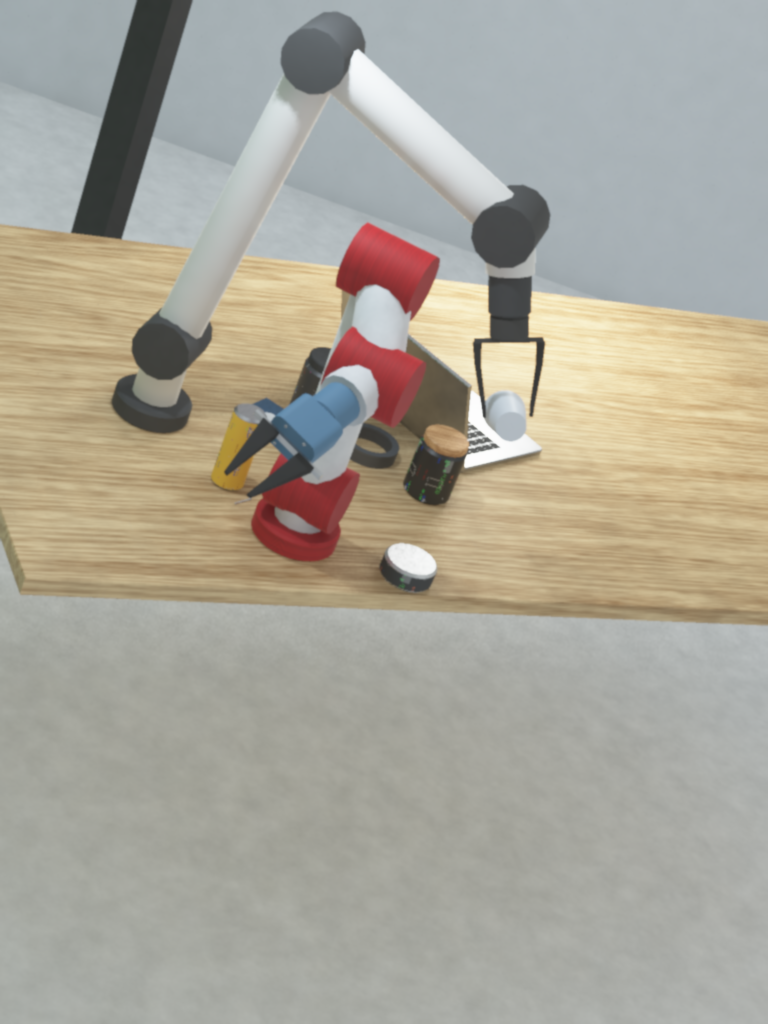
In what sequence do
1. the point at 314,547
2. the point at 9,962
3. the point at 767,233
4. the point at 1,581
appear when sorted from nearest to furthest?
1. the point at 314,547
2. the point at 9,962
3. the point at 1,581
4. the point at 767,233

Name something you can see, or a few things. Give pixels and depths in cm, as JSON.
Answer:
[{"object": "can", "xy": [408, 568], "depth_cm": 316.0}]

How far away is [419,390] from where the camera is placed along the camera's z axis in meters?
3.499

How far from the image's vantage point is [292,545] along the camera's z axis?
10.246ft

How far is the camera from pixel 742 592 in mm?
3510

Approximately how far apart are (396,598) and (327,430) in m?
0.457

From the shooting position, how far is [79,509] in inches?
120.61

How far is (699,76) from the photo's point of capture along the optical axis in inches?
239.94

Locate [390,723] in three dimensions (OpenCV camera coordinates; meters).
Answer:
(0.013, 0.438, 4.328)

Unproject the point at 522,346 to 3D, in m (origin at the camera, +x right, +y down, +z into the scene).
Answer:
(0.266, -0.317, 4.011)

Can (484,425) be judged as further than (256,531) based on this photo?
Yes

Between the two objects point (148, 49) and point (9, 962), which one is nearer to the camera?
point (9, 962)

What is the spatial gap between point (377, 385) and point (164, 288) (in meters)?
0.980

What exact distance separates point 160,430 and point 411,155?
2.030 ft

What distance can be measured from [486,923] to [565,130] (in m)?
3.010

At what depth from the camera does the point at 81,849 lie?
12.208 feet

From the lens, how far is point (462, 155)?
9.952 feet

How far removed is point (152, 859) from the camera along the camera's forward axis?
12.336 ft
